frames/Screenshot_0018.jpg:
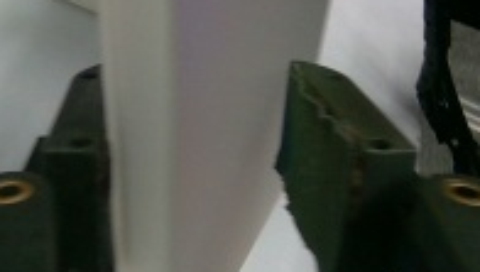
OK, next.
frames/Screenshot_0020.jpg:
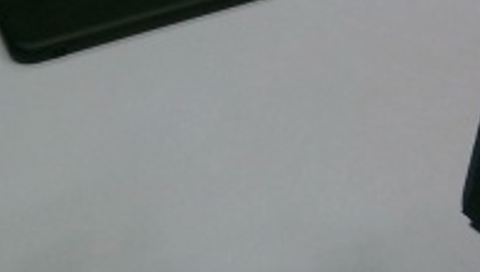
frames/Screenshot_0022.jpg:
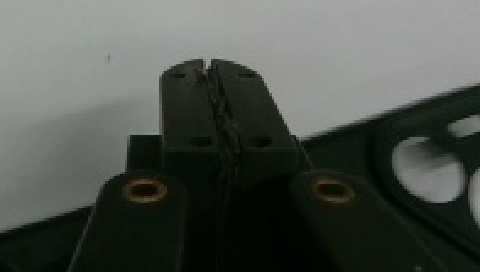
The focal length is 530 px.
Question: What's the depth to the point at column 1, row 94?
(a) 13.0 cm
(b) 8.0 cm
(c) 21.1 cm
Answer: (a) 13.0 cm

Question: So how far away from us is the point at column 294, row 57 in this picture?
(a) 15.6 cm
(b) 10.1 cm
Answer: (a) 15.6 cm

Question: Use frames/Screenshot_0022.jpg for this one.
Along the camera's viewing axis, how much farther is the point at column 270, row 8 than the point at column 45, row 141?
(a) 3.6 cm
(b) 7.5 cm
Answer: (a) 3.6 cm

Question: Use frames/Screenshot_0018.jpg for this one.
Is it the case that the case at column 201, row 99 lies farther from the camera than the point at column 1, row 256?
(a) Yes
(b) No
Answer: (a) Yes

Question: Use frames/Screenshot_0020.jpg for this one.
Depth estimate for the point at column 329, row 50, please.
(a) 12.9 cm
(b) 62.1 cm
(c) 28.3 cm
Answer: (c) 28.3 cm

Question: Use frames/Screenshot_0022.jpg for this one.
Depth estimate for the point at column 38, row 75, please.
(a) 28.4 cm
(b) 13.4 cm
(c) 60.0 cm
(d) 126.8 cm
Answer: (b) 13.4 cm

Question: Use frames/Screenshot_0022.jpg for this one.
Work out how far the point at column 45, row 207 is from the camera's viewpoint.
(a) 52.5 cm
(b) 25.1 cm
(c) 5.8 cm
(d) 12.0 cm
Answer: (d) 12.0 cm

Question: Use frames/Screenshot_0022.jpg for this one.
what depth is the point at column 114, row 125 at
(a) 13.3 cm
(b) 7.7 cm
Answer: (a) 13.3 cm

